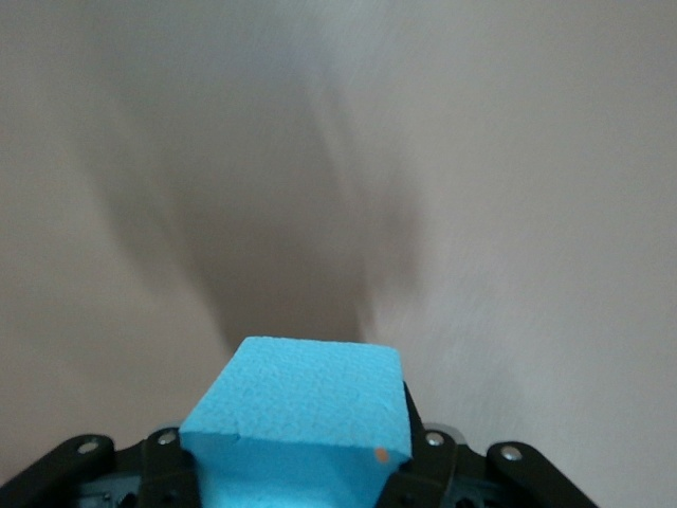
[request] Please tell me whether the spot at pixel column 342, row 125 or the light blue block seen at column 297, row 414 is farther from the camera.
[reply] spot at pixel column 342, row 125
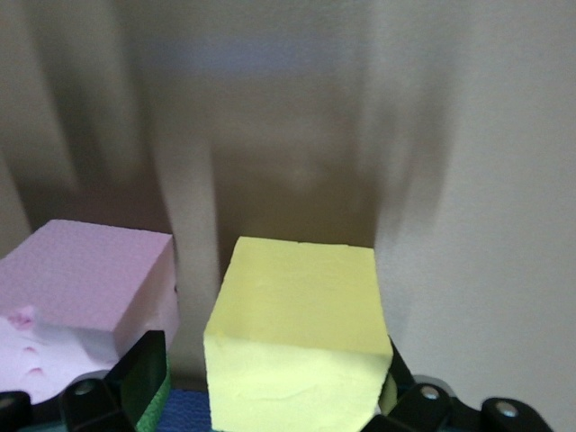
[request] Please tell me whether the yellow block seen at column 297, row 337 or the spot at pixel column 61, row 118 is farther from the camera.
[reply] spot at pixel column 61, row 118
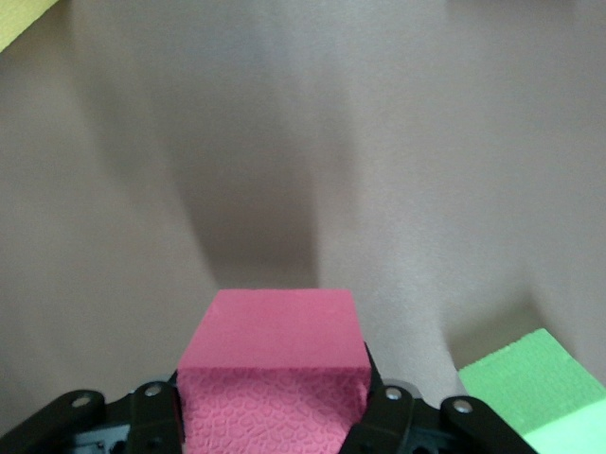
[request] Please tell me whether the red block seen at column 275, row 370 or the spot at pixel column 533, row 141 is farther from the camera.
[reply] spot at pixel column 533, row 141
